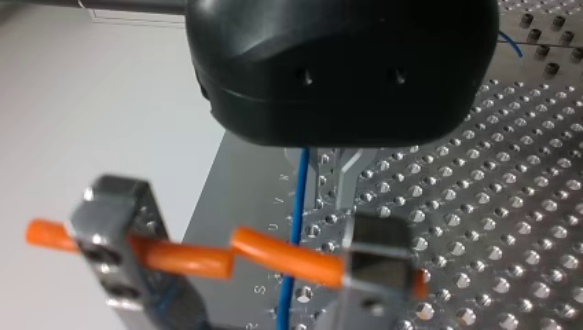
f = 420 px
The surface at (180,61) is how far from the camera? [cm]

Depth: 38.7 cm.

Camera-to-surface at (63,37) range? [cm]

The surface at (63,37) sits about 43.0 cm away.

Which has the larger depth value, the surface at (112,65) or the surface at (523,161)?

That would be the surface at (112,65).

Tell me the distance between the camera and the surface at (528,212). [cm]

About 25.1 cm from the camera.

